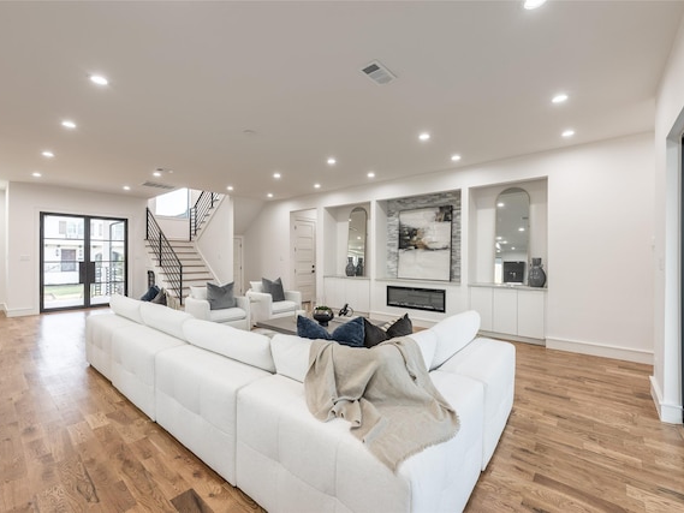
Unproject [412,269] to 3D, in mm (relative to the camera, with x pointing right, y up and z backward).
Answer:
(1390, -264, -6595)

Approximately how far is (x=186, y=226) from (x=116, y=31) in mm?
8873

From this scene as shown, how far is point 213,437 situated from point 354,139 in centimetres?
362

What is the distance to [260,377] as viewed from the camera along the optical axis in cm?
190

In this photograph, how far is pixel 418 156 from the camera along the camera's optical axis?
504cm

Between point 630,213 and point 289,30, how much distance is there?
15.0 feet

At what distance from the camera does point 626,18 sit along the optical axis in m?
2.18

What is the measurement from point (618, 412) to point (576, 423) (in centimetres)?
53

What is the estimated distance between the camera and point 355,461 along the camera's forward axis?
1266mm

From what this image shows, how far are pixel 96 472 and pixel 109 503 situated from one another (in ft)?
1.15

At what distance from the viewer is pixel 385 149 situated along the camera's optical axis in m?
4.67

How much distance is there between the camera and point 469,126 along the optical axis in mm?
3900

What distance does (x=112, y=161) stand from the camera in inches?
201

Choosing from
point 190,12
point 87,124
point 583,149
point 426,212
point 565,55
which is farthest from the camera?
point 426,212

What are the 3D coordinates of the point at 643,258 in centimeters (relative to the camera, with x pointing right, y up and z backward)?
(369, -3, -421)

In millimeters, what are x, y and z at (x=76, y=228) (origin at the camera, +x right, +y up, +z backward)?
(-6239, 646, -7446)

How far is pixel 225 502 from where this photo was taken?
1.72 m

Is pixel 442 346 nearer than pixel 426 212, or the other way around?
pixel 442 346

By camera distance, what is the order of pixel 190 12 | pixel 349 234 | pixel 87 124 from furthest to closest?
pixel 349 234, pixel 87 124, pixel 190 12

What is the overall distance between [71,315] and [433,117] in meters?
7.90

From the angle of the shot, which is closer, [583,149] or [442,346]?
[442,346]

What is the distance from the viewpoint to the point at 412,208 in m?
6.64

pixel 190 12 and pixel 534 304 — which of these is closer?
pixel 190 12
